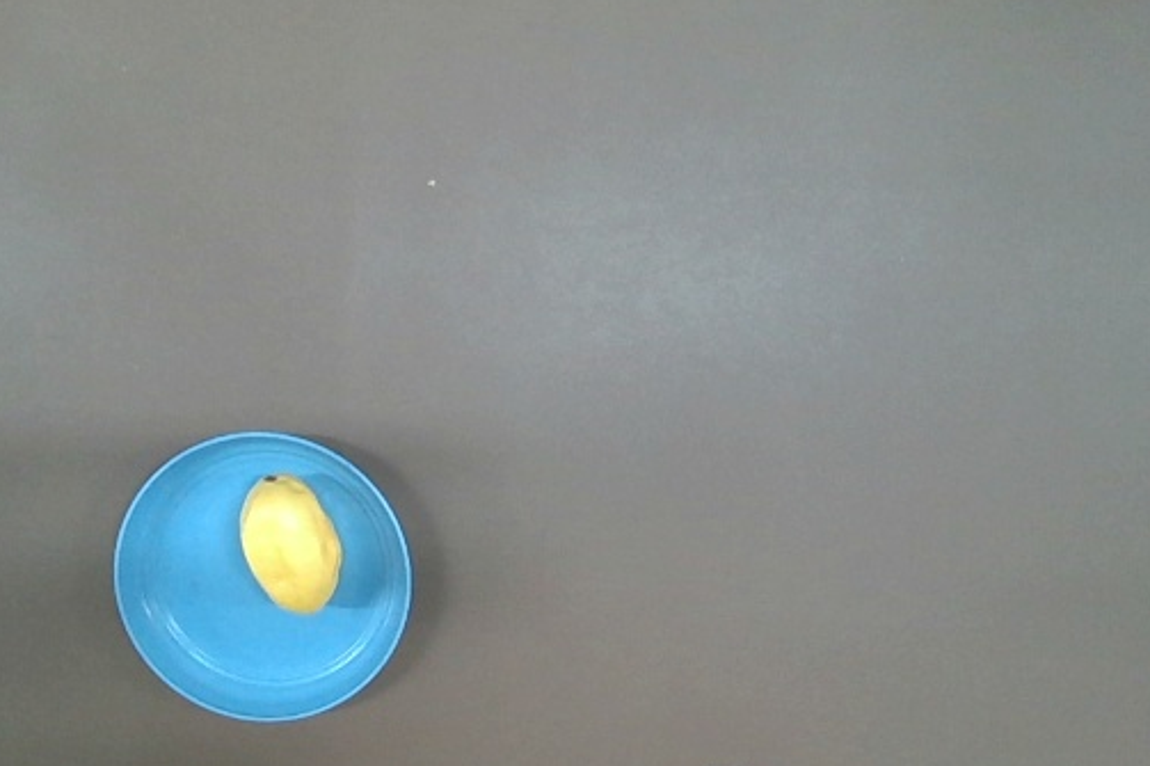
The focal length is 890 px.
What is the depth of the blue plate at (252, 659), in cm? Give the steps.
True size ≈ 19.7 cm
Opposite edges: (115, 577), (410, 577)
Size in pixels = 410 - 115 = 295 px
Depth = focal length · true size / size in pixels = 890 · 19.7 / 295 = 59.4 cm
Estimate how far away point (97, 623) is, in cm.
61.5
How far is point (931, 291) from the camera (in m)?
0.582
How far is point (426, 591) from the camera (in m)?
0.611
